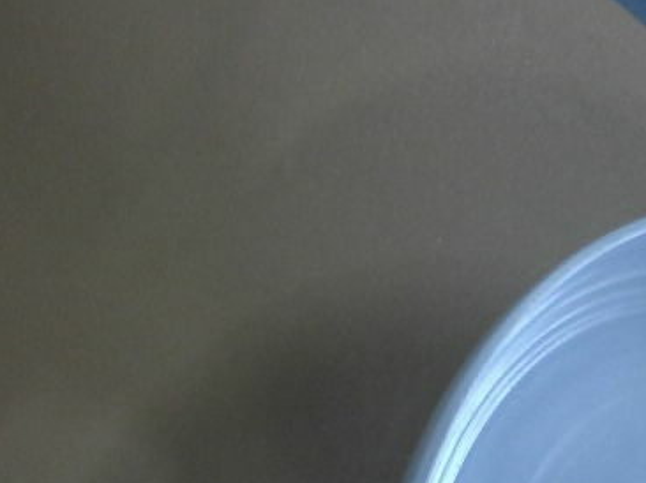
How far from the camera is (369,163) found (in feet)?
0.733

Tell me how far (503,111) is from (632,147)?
0.046 m

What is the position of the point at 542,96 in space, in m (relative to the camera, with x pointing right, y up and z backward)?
(0.064, 0.043, -0.242)

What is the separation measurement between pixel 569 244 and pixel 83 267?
0.140 metres

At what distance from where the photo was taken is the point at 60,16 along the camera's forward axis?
0.196 meters

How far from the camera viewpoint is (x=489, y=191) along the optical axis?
23.6cm

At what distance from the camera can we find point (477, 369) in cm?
18.8

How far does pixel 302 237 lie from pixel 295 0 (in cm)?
6.2

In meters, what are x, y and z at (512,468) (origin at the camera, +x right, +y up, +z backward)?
(0.046, -0.054, -0.197)

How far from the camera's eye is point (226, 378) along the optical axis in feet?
0.688

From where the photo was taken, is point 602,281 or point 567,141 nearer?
point 602,281

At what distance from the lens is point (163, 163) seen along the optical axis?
204 mm

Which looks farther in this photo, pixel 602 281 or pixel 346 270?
pixel 346 270

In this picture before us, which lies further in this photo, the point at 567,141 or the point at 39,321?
the point at 567,141

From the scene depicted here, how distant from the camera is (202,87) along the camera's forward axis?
0.208 metres

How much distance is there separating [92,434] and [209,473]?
0.031m

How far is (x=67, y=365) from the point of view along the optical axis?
196 mm

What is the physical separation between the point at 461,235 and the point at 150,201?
0.087m

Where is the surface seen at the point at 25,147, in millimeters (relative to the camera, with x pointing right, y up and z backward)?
(-70, 22, -193)

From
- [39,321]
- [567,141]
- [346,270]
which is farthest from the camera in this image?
[567,141]

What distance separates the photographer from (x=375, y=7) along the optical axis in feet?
0.736

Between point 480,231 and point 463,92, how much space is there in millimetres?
40

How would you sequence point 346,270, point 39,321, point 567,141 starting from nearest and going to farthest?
point 39,321 < point 346,270 < point 567,141
